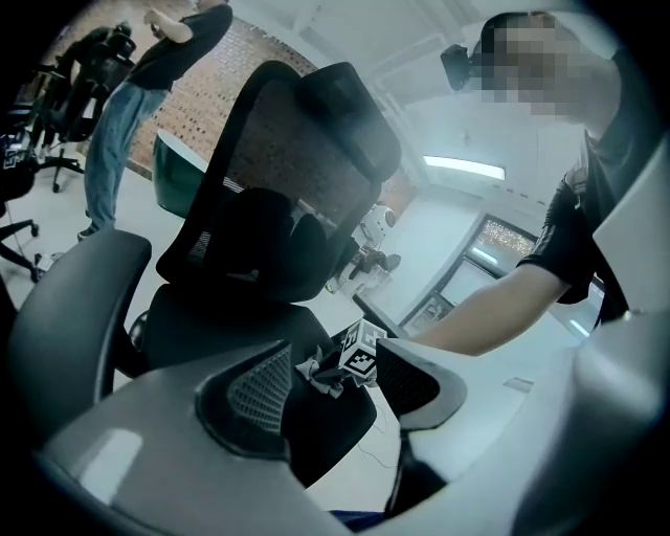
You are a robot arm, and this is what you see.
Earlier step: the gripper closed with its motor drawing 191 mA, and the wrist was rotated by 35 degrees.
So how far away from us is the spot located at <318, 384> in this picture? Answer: 0.333 m
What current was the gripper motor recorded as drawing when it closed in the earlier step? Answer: 191 mA
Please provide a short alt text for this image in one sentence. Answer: A gripper faces a black office chair holding a marker-patterned cube, with two people nearby.
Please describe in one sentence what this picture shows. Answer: A wide-angle view from a gripper shows a black office chair with a black-and-white patterned cube near the gripper's jaws, a person with a blurred face reaching in from the right, and another person standing near a brick wall.
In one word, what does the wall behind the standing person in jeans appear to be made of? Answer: Brick
